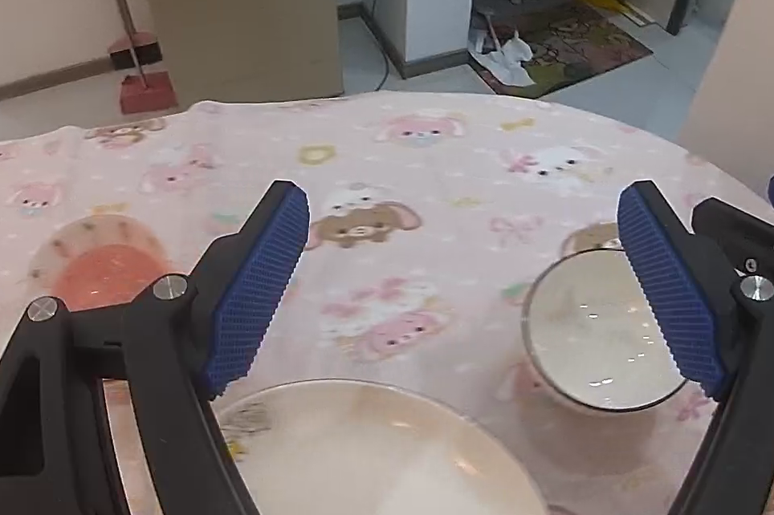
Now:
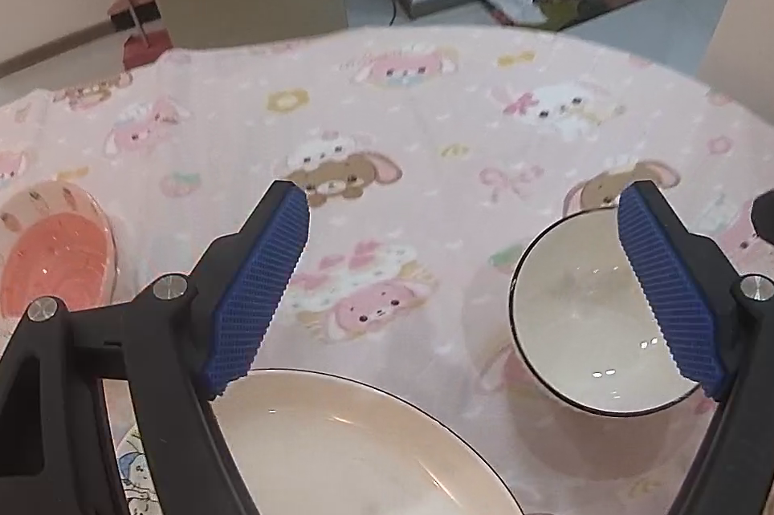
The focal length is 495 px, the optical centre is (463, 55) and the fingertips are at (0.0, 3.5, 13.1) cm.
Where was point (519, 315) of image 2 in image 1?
[533, 331]
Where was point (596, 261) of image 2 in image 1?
[592, 291]
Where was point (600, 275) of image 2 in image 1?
[594, 305]
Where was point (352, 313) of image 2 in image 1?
[382, 338]
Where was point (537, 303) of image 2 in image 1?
[542, 327]
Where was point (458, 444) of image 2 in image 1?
[478, 435]
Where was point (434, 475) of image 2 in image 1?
[459, 467]
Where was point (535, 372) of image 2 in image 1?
[546, 378]
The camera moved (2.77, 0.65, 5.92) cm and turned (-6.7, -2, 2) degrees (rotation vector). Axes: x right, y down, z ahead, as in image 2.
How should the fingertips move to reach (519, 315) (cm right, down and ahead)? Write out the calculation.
In image 1: (533, 331)
Lens distortion: too large to triangulate
Estimated depth ≈ 22.6 cm
Right of the camera ≈ 2.9 cm
Down from the camera ≈ 13.3 cm
From the fingertips = (right, down, depth) - fingertips = (2.9, 13.3, 22.6) - (0.0, 3.5, 13.1) = (2.9, 9.8, 9.5) cm
Would the fingertips close on that exact spot? no
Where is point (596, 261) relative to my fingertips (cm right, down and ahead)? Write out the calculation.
In image 1: (592, 291)
Lens distortion: too large to triangulate
Estimated depth ≈ 26.3 cm
Right of the camera ≈ 7.7 cm
Down from the camera ≈ 12.0 cm
From the fingertips = (right, down, depth) - fingertips = (7.7, 12.0, 26.3) - (0.0, 3.5, 13.1) = (7.7, 8.5, 13.2) cm
Would the fingertips close on that exact spot? no
